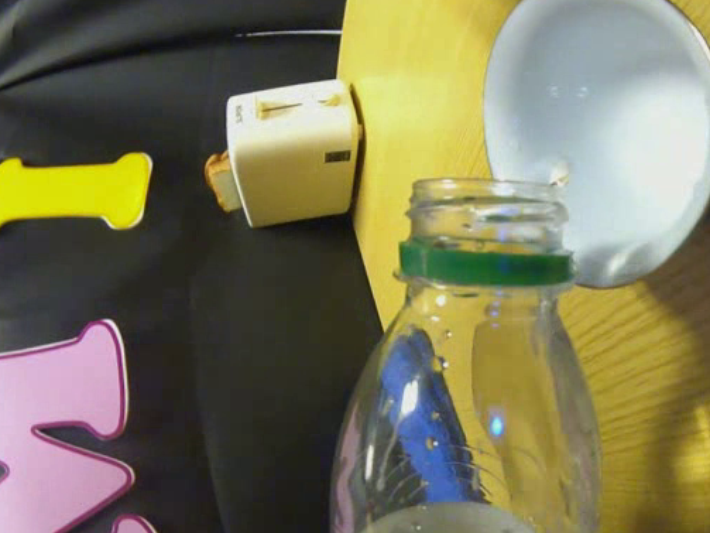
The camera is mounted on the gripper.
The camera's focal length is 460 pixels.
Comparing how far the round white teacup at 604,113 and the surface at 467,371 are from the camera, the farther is the round white teacup at 604,113.
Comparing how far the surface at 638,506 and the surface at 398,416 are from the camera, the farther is the surface at 638,506.
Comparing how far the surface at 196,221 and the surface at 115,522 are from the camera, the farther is the surface at 196,221.
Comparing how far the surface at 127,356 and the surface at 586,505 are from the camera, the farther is the surface at 127,356.
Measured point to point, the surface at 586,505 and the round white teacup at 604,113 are 10.6 centimeters apart.
